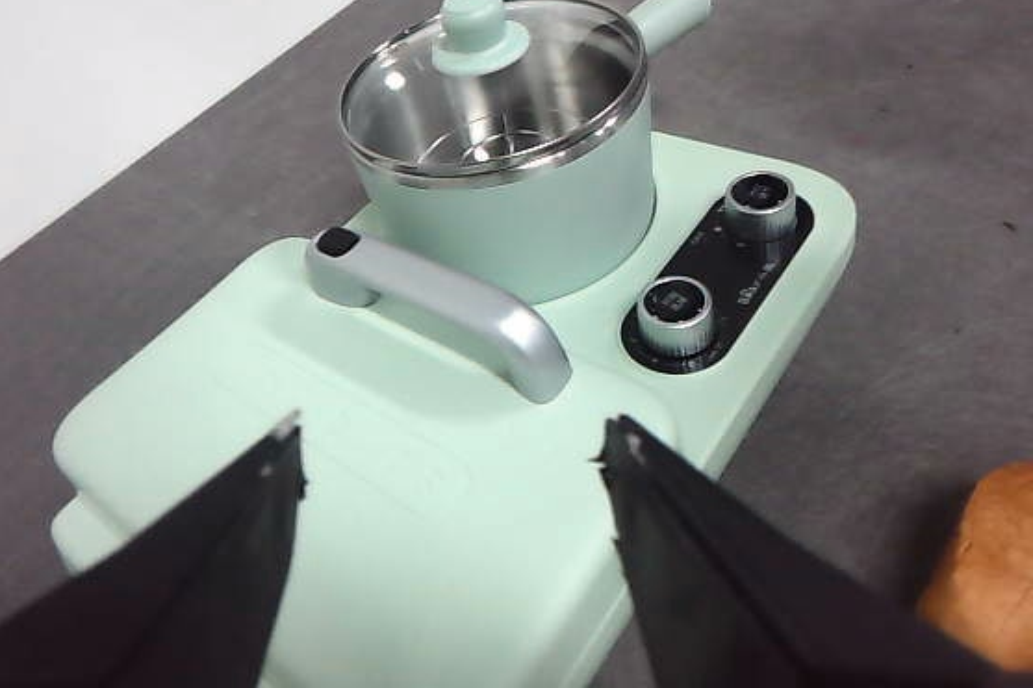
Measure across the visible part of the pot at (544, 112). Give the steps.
Real size ≈ 16.7 cm
Opposite edges: (357, 68), (650, 151)
Size in the image = √((650 - 357)² + (151 - 68)²) = 305 px
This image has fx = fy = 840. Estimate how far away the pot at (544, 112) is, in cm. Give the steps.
Depth = focal length × real size / size in the image = 840 × 16.7 / 305 = 46.0 cm
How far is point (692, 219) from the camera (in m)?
0.440
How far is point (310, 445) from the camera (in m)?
0.358
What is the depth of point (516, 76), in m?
0.422
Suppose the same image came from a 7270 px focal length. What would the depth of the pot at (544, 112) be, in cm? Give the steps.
Depth = focal length × real size / size in the image = 7270 × 16.7 / 305 = 398.1 cm
